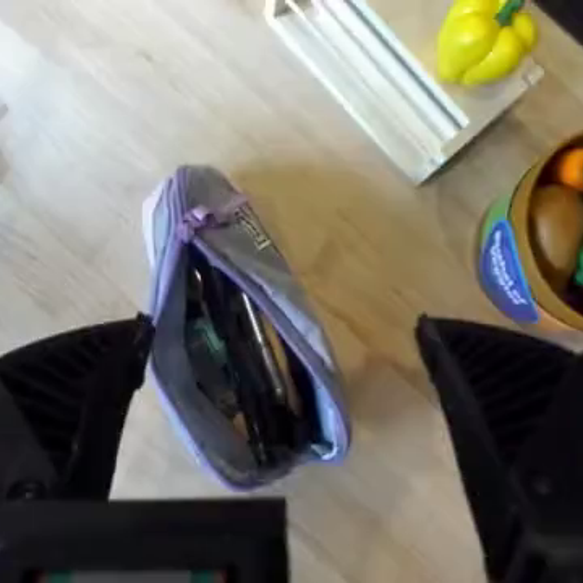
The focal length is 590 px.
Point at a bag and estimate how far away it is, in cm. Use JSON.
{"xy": [209, 240], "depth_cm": 34.4}
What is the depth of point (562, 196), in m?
0.375
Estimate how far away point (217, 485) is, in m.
0.425
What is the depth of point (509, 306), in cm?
43.6
